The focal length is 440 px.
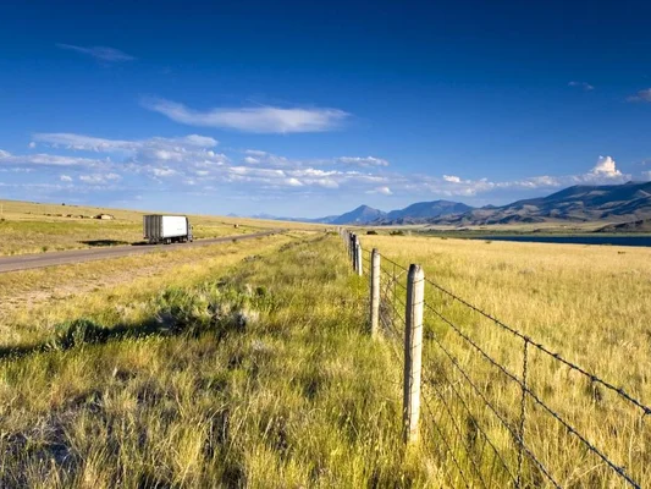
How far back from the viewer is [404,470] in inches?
126

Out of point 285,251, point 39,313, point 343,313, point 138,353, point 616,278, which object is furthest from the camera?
point 285,251

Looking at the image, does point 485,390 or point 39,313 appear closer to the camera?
point 485,390

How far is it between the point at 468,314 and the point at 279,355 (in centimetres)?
500

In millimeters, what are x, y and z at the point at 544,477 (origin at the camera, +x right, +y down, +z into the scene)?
(1602, 1707, 3200)

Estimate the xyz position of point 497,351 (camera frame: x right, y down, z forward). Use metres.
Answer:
(2.62, 1.63, 6.64)

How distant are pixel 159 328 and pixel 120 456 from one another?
4.71m

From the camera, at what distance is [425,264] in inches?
829

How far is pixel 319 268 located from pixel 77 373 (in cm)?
1224

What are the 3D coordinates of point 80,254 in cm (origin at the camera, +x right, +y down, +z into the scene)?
(-1698, 73, 3003)

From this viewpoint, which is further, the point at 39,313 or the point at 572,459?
the point at 39,313

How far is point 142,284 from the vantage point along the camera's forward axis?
19.3 metres

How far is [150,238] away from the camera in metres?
47.3

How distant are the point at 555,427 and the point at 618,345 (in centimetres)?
440

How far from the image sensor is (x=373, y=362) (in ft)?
18.3

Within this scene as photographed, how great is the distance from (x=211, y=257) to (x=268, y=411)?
3164 centimetres

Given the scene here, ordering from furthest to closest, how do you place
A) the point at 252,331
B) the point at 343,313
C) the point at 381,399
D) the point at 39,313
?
the point at 39,313, the point at 343,313, the point at 252,331, the point at 381,399

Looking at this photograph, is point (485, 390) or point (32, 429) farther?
point (485, 390)

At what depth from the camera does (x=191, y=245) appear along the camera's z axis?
46.2m

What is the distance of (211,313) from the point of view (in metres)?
7.75

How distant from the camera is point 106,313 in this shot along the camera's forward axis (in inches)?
456

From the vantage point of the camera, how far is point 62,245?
134 feet

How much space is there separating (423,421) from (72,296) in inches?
627
